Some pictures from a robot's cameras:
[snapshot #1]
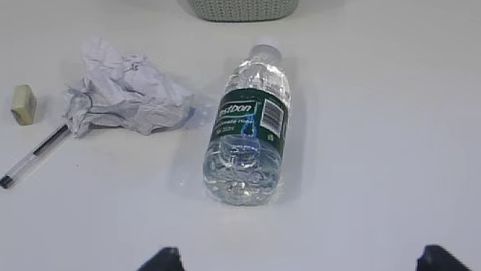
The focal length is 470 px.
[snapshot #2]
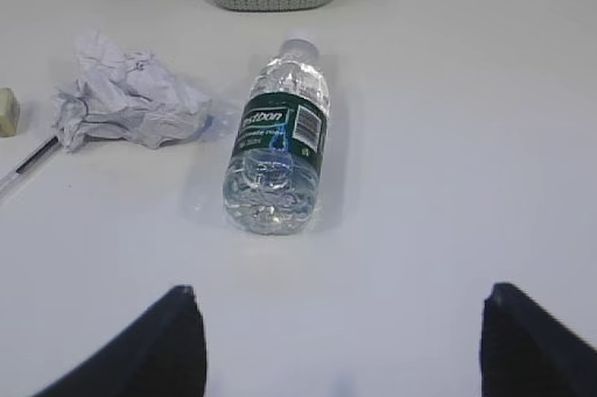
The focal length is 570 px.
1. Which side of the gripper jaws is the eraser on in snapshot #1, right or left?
Left
